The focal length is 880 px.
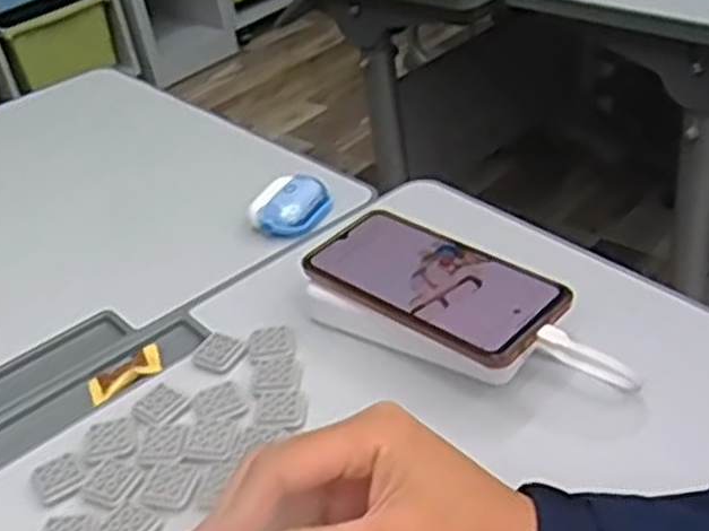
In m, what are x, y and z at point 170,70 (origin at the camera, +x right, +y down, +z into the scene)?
(-0.538, -0.572, 2.640)

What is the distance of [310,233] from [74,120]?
0.364 meters

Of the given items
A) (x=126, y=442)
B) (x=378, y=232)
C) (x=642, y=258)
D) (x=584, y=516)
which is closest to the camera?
(x=584, y=516)

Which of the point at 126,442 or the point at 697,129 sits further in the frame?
the point at 697,129

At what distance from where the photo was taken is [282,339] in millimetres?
564

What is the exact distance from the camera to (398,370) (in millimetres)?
531

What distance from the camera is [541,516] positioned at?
315 millimetres

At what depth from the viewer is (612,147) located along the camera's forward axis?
1.720 meters

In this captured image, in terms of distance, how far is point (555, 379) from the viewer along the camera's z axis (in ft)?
1.687

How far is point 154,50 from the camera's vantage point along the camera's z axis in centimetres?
256.4

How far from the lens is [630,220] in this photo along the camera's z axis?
1744 mm

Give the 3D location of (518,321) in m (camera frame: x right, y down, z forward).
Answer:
(0.094, 0.032, 0.500)

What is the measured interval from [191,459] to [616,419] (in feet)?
0.775

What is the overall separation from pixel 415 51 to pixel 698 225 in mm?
1484

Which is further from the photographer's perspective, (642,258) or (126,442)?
(642,258)

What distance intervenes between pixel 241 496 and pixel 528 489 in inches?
4.25

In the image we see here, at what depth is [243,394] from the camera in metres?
0.535

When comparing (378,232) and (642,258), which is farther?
(642,258)

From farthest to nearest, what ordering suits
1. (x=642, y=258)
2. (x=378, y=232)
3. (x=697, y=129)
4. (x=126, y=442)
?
1. (x=642, y=258)
2. (x=697, y=129)
3. (x=378, y=232)
4. (x=126, y=442)

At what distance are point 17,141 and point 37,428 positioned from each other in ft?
1.449

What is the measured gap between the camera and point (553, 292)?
1.679ft

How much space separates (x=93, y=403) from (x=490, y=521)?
326 millimetres

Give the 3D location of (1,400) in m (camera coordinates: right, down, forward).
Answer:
(-0.225, 0.087, 0.576)
